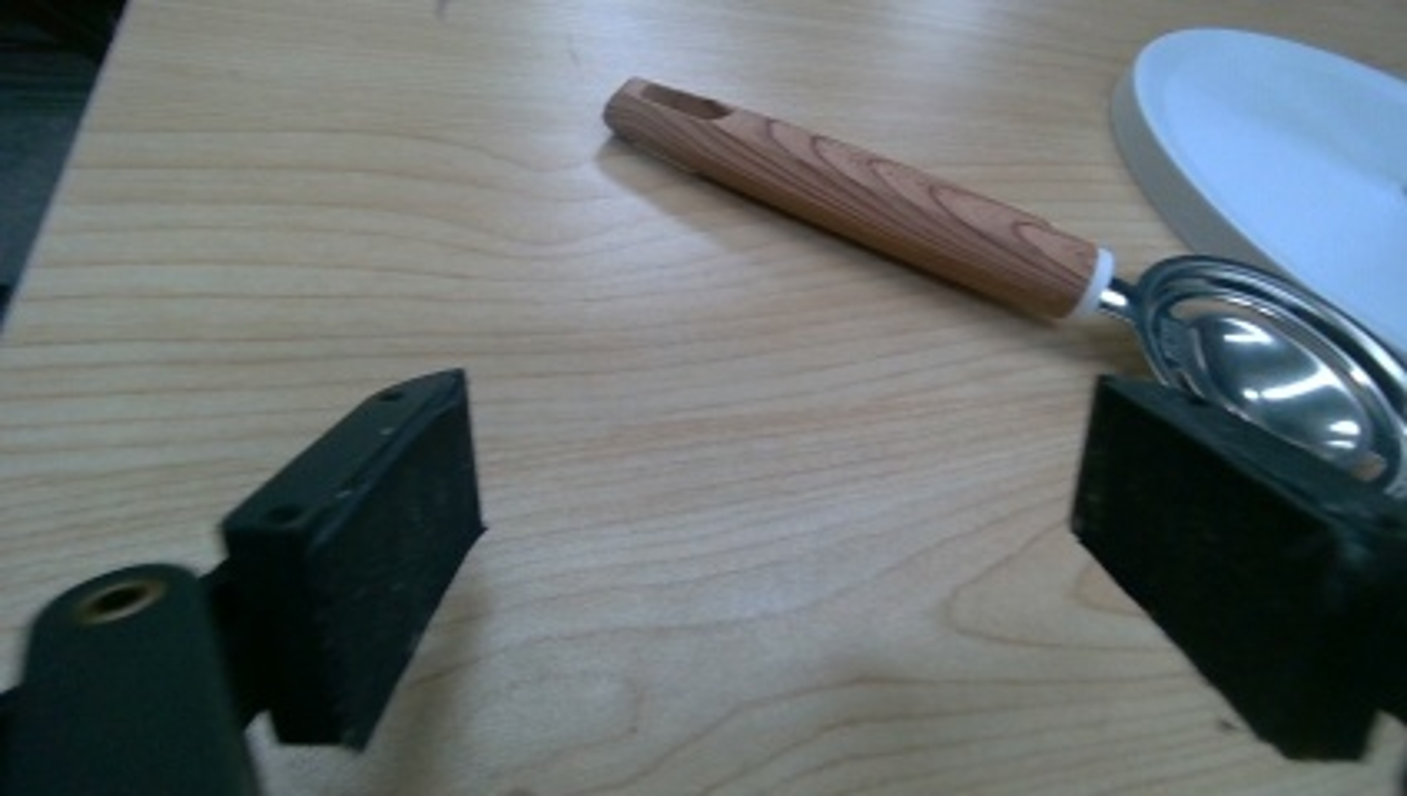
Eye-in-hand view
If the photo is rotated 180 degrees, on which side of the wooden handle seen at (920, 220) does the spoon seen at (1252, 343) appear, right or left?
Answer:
Left.
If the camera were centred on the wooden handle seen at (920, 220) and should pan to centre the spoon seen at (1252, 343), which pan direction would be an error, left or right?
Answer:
Left.
